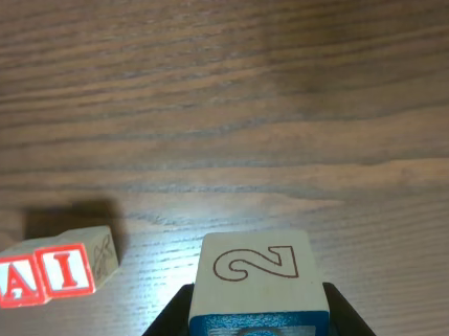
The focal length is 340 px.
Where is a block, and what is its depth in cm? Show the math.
Position in the image: (260, 305)
Opposite edges: (192, 303), (327, 303)
Size in the image = 327 − 192 = 135 px
Real size ≈ 2.9 cm
Depth = focal length × real size ÷ size in the image = 340 × 2.9 ÷ 135 = 7.3 cm
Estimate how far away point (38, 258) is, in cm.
18.4
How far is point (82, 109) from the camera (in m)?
0.20
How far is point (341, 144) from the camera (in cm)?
19.2
